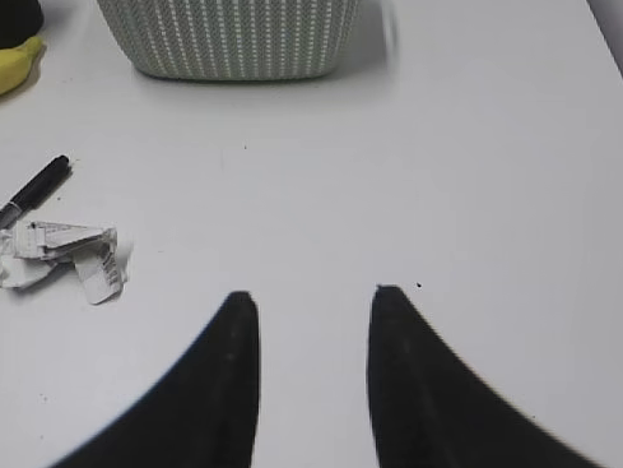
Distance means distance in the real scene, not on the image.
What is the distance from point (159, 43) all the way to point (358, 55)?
0.160 meters

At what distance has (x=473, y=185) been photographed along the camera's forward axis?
0.428m

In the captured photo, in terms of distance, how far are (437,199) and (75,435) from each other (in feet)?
0.846

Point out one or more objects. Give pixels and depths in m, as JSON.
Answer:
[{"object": "paper", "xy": [55, 256], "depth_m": 0.370}]

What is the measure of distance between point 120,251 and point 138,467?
0.343 meters

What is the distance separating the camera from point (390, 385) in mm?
99

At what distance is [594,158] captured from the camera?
443 mm

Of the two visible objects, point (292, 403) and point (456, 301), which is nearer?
point (292, 403)

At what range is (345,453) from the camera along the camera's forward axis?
1.065 ft

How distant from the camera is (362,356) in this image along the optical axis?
354mm

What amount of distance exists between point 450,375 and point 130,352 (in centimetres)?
29.7

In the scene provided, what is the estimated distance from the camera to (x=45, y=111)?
46.7 cm

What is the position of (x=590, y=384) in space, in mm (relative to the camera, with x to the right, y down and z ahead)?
(153, 82, 347)

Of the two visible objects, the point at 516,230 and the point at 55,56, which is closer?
the point at 516,230

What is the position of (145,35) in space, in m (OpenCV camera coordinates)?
(-0.118, -0.142, 0.445)

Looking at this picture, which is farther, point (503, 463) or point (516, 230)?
point (516, 230)

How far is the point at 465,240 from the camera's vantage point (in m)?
0.401

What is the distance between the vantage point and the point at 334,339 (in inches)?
14.19
